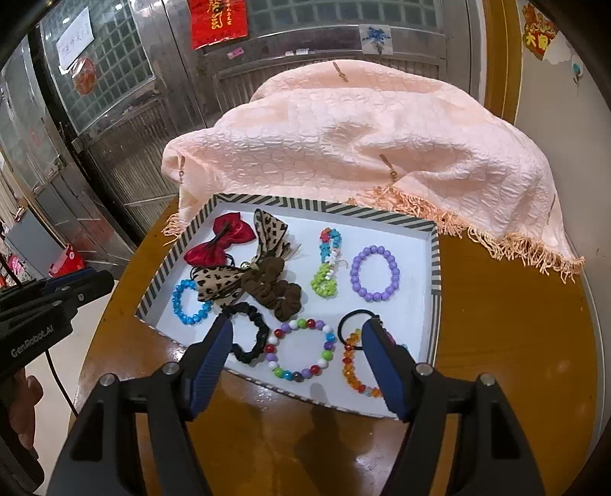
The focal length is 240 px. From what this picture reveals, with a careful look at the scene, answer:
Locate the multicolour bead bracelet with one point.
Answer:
[302,349]

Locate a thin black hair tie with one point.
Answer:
[351, 324]

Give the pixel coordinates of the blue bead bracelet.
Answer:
(189,301)

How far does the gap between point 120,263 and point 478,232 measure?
2119mm

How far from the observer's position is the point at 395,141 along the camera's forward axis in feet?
0.947

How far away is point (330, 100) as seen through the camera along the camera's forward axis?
36.2 centimetres

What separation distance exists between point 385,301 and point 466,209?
208mm

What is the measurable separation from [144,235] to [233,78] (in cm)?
114.0

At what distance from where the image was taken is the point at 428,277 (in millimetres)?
241

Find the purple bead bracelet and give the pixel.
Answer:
(375,273)

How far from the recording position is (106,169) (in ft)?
2.705

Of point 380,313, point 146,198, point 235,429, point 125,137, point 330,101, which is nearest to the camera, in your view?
point 235,429

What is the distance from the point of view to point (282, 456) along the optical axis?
162mm

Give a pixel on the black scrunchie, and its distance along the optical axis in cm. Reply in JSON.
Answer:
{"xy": [248, 332], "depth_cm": 24.6}

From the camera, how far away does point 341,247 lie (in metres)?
0.293

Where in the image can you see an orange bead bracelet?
(350, 367)

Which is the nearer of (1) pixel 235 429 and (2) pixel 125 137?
(1) pixel 235 429

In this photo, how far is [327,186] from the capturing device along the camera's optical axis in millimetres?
373

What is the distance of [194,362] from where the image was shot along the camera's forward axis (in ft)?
0.257

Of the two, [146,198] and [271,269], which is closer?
[271,269]

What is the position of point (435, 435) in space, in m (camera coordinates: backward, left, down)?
(-0.042, -0.038, 0.048)

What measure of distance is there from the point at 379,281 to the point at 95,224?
5.453ft

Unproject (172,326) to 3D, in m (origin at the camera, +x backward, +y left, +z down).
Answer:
(-0.264, 0.159, 0.085)
